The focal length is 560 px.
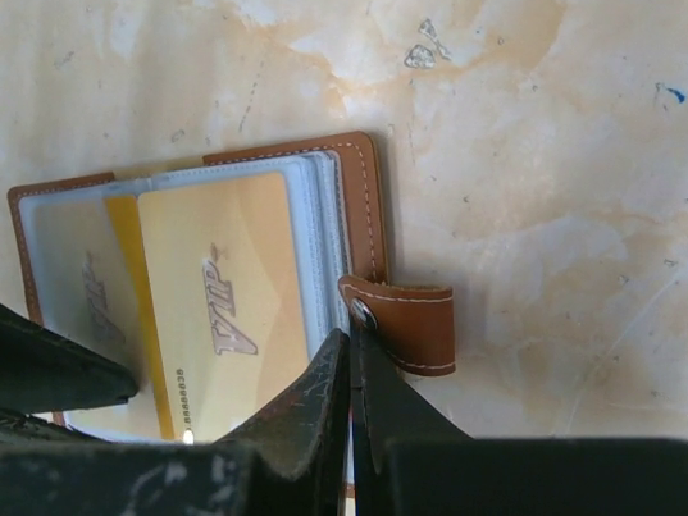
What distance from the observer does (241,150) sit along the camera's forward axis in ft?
0.56

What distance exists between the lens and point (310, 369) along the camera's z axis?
0.12 meters

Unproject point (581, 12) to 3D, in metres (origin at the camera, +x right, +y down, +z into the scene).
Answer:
(0.052, -0.054, 0.119)

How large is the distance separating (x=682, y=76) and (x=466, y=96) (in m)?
0.05

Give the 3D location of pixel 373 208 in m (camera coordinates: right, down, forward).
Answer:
(0.008, -0.013, 0.146)

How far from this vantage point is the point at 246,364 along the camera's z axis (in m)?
0.17

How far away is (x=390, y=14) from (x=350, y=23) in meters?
0.01

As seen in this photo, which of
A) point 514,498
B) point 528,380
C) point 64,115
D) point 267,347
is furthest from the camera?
point 64,115

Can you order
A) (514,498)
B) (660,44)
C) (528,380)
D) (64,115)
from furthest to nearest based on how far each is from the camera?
1. (64,115)
2. (528,380)
3. (660,44)
4. (514,498)

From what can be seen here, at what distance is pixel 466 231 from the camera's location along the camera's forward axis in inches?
5.46

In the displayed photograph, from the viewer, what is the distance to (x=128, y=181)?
18.8 centimetres

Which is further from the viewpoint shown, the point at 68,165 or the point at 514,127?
the point at 68,165

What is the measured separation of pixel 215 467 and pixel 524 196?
11.3 centimetres

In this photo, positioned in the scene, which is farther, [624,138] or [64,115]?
[64,115]

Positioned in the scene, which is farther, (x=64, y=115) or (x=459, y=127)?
(x=64, y=115)

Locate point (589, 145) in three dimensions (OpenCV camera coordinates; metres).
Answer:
(0.055, -0.025, 0.122)

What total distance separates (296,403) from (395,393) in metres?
0.02

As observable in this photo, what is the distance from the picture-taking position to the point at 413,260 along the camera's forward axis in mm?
147

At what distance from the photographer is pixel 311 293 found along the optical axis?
0.501ft

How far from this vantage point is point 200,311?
0.17 m

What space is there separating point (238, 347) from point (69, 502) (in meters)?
0.14

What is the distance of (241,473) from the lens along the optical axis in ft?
0.11
